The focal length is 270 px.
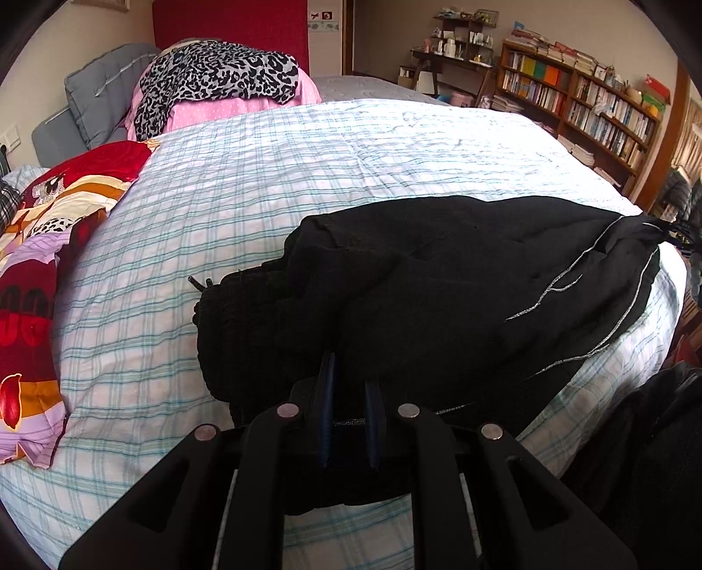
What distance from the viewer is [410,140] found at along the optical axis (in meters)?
0.510

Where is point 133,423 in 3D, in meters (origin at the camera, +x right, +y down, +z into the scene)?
(-0.158, 0.100, 0.133)

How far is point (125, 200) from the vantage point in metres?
0.326

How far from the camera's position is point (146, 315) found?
202mm

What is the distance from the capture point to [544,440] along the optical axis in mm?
138

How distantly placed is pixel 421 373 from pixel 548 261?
0.147 meters

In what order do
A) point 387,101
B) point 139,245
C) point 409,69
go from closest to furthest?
point 139,245 → point 387,101 → point 409,69

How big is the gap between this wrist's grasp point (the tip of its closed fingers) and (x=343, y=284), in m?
0.037

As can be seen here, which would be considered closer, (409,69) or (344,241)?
(344,241)

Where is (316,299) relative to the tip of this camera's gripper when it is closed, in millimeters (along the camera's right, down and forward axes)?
(-15, -30, 1)

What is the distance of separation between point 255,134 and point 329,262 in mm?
494

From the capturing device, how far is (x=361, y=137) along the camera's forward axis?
50.4 cm

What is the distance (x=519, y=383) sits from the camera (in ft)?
0.409

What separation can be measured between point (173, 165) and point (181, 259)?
301mm

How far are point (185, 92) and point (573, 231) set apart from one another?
110.4 centimetres

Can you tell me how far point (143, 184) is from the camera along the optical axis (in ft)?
1.169

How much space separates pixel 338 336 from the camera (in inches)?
4.98

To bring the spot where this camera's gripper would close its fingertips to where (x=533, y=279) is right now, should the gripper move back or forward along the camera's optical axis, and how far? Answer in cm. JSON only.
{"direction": "forward", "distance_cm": 2.9}

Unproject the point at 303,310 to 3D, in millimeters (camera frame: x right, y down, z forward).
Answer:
(-22, 10, 131)

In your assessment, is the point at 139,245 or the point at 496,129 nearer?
the point at 139,245

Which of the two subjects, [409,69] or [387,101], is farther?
[409,69]

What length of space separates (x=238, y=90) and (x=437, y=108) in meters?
0.674

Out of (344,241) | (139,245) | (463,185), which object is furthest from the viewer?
(463,185)

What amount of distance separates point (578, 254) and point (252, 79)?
103.9 centimetres

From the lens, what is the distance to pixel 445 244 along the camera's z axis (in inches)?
6.63

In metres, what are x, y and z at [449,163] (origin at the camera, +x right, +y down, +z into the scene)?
(0.186, -0.231, 0.434)

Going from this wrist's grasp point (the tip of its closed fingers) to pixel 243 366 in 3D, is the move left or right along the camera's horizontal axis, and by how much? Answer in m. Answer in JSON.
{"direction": "left", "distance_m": 0.052}
